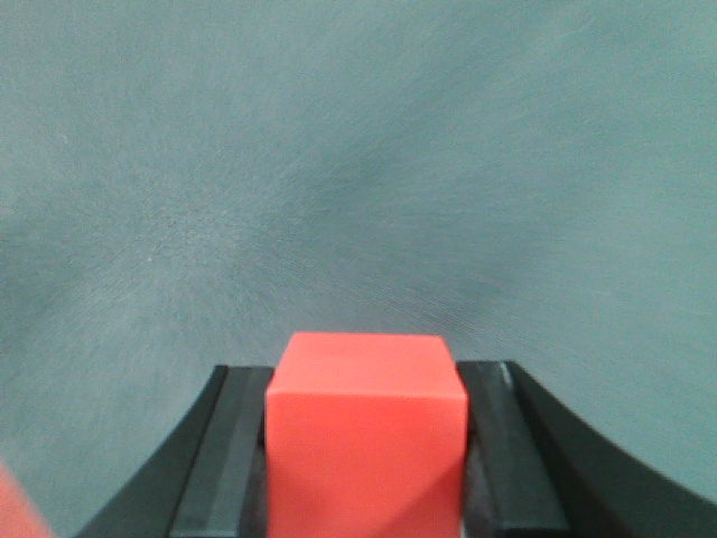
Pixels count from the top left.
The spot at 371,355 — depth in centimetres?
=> 11.4
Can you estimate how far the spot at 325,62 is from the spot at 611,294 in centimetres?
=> 20.0
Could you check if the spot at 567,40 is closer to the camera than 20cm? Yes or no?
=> no
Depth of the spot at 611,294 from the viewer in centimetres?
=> 27.9
